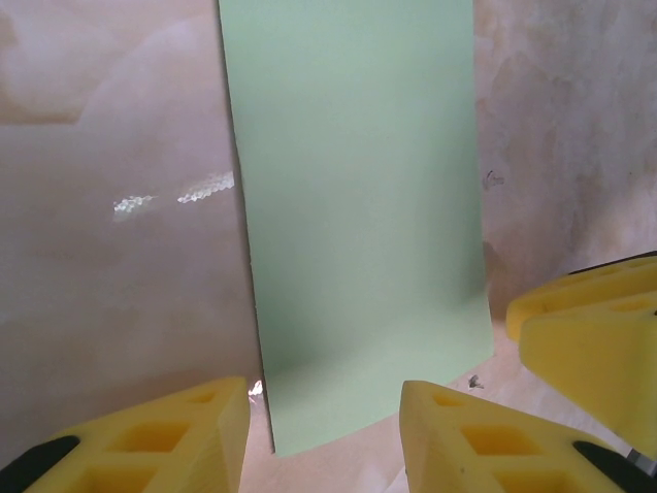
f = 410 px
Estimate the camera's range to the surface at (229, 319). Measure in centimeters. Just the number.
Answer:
9.9
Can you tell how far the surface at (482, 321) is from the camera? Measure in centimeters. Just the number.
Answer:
16.0
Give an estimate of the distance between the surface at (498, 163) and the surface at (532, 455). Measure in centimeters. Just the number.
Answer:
12.3
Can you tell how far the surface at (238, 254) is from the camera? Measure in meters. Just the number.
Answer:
0.099
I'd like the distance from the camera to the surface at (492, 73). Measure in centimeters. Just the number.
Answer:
15.4
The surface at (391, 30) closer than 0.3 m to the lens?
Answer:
Yes
